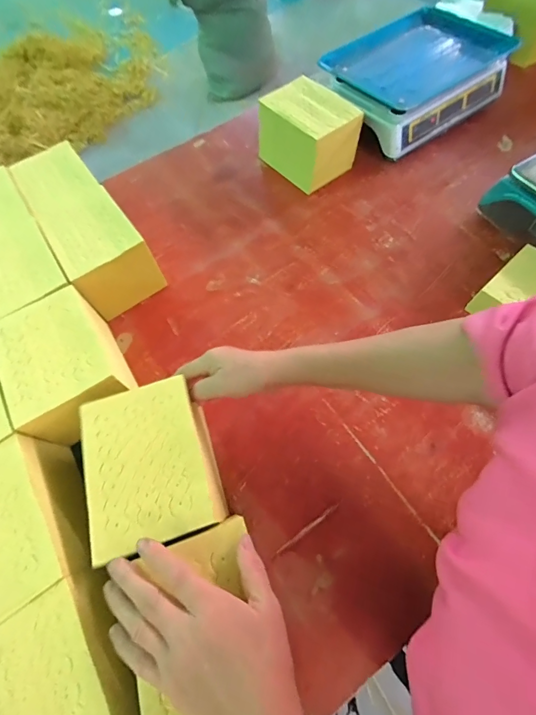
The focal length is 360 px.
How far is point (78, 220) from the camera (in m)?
0.554
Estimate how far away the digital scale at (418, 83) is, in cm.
76.1
